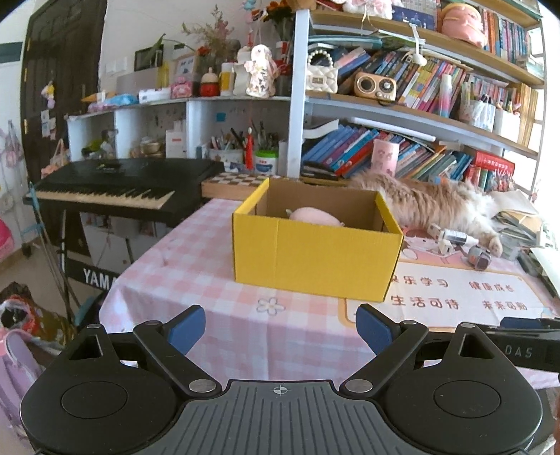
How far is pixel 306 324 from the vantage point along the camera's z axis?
0.334m

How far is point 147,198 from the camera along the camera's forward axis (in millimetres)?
701

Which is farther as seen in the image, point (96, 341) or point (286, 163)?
point (286, 163)

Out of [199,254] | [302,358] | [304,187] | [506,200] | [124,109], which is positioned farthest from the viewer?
[124,109]

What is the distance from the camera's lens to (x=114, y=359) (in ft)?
0.200

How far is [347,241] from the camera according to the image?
34.3cm

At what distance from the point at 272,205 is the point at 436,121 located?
2.224 feet

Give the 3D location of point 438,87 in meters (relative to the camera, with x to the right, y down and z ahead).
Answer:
(0.532, -0.484, 0.697)

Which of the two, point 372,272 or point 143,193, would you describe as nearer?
point 372,272

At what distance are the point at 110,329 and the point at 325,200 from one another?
49.6cm

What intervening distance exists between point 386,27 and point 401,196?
0.550 metres

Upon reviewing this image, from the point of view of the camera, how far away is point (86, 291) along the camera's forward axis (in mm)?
1078

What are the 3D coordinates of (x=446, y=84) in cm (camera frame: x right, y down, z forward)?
(54.5, -48.3, 66.3)

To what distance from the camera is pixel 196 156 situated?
1.007 metres

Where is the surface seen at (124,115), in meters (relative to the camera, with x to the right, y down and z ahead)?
(-0.698, -0.514, 0.975)

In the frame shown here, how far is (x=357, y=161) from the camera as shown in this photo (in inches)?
34.13

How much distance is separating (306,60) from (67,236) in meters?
1.320

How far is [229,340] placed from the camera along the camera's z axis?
0.364 metres

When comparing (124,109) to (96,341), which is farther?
(124,109)

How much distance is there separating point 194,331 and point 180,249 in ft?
1.322

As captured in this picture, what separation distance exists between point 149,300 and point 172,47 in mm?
1191

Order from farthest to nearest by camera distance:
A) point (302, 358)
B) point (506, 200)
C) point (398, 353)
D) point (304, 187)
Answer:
point (506, 200) > point (304, 187) > point (302, 358) > point (398, 353)

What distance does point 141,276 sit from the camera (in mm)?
399
